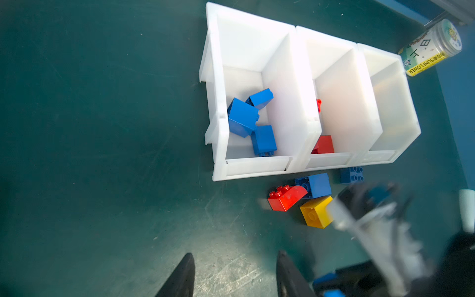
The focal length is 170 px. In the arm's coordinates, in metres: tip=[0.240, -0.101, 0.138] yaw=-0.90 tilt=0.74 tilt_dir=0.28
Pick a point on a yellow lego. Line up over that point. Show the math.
Yellow lego: at (319, 219)
Spot straight below the gripper: (199, 221)
Gap right in the picture: about 0.169 m
Gap up in the picture: about -0.003 m
Picture right, in the arm's axes = (cos(yaw), sin(yaw)) = (cos(-0.90), sin(-0.90)) = (0.622, -0.783)
Picture up, in the arm's axes = (-sin(yaw), cos(yaw)) = (0.783, 0.622)
Move = gap right * picture right + gap up * picture up = 0.169 * (0.622, -0.783) + (-0.003) * (0.783, 0.622) = (0.103, -0.134) m
Target = tip + move = (0.240, -0.101) + (0.103, -0.134) = (0.343, -0.235) m
Distance to move = sqrt(0.103^2 + (-0.134)^2) = 0.169 m
Lined up to begin with (within 0.02 m)? 0.169 >= 0.02, so no
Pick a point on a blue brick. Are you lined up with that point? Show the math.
Blue brick: at (243, 113)
Spot straight below the gripper: (199, 221)
Gap right in the picture: about 0.048 m
Gap up in the picture: about 0.130 m
Picture right, in the arm's axes = (cos(yaw), sin(yaw)) = (cos(-0.90), sin(-0.90)) = (0.622, -0.783)
Picture up, in the arm's axes = (-sin(yaw), cos(yaw)) = (0.783, 0.622)
Move = gap right * picture right + gap up * picture up = 0.048 * (0.622, -0.783) + 0.130 * (0.783, 0.622) = (0.132, 0.043) m
Target = tip + move = (0.240, -0.101) + (0.132, 0.043) = (0.372, -0.058) m
Distance to move = sqrt(0.132^2 + 0.043^2) = 0.139 m
Lined up (within 0.02 m)? 0.139 >= 0.02, so no
